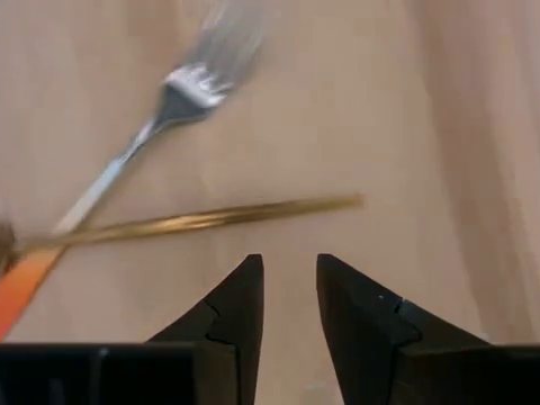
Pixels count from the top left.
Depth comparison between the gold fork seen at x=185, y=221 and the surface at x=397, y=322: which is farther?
The gold fork seen at x=185, y=221.

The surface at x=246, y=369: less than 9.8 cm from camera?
Yes.

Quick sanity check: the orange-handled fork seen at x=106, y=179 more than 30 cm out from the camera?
No.

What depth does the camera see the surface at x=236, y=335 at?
Roughly 6.1 cm.

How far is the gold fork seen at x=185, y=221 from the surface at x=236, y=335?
Roughly 10.5 cm.

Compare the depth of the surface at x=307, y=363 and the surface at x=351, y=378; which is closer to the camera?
The surface at x=351, y=378.

